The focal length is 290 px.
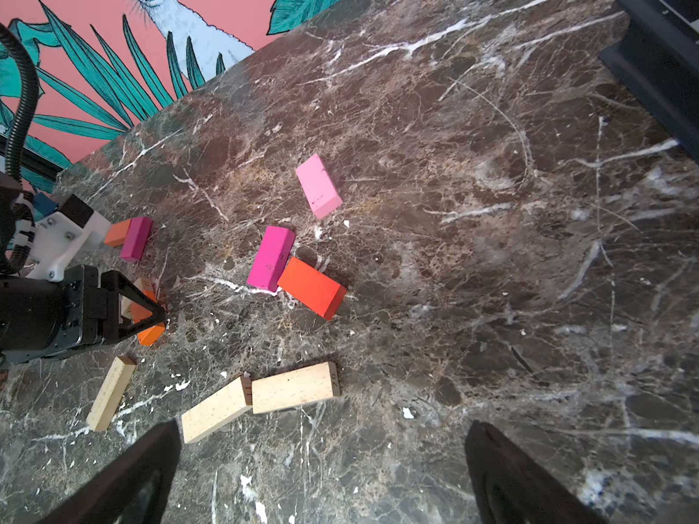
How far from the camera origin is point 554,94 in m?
0.249

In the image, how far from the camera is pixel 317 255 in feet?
0.925

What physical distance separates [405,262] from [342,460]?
0.148 metres

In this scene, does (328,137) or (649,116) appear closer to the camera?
(649,116)

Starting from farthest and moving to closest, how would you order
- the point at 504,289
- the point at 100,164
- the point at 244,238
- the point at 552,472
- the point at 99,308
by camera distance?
the point at 100,164, the point at 244,238, the point at 99,308, the point at 504,289, the point at 552,472

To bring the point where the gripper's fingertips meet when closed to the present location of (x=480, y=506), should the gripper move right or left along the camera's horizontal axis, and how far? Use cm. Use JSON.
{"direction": "right", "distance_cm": 4.8}

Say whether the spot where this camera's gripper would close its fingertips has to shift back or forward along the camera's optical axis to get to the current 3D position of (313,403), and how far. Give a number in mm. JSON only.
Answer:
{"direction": "forward", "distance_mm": 133}

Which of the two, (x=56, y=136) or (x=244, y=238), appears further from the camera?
(x=56, y=136)

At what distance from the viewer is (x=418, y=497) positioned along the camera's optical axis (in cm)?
19.0

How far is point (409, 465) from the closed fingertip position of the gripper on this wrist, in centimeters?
13.7

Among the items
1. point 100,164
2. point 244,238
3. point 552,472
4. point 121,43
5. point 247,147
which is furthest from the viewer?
point 100,164

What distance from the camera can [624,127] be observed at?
22.2 cm

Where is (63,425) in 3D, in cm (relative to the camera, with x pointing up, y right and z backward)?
(-20.1, -37.8, -34.4)

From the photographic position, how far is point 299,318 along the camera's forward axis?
0.266m

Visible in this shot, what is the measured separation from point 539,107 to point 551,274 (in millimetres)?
129

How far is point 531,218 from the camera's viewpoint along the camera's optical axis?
0.224 m

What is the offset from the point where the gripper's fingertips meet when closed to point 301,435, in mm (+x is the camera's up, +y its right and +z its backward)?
(-77, -30, -136)

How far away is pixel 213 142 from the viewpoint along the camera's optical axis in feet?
1.371

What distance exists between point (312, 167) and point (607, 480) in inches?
11.67

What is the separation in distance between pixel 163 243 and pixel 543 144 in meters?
0.435

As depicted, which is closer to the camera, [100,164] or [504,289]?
[504,289]

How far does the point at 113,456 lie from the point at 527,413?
402 millimetres

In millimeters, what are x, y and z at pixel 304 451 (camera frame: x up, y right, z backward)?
(-139, -36, -225)

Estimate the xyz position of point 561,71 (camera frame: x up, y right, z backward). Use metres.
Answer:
(0.140, 0.164, -0.253)

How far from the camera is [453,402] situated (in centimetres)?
20.2

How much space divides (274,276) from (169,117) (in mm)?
420

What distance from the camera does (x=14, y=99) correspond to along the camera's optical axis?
51.6cm
